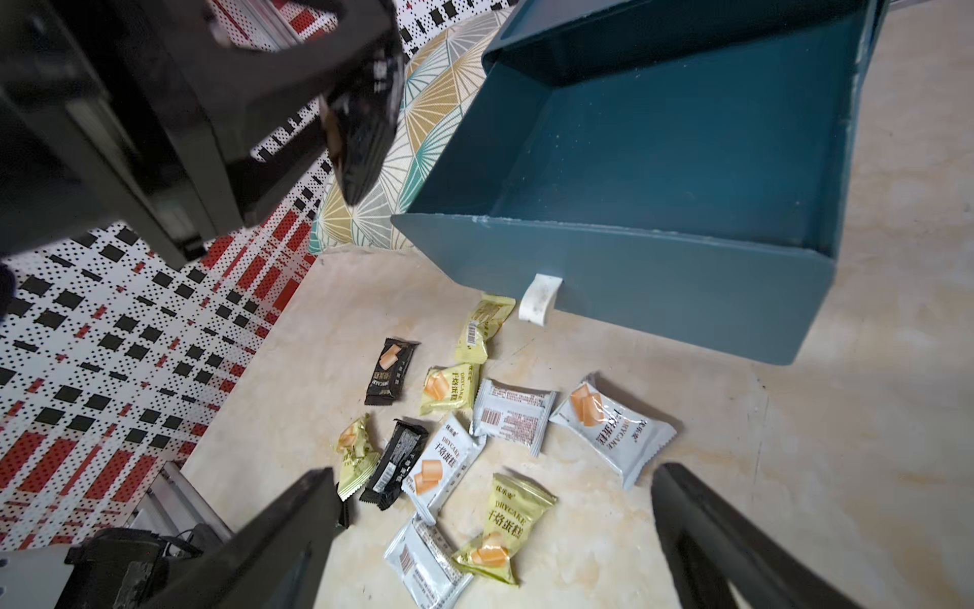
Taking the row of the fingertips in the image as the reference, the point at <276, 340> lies above it.
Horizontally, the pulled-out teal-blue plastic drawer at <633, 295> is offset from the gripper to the right.
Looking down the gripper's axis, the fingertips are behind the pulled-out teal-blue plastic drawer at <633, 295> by 0.06 metres.
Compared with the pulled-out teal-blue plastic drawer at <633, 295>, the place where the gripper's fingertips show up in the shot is lower.
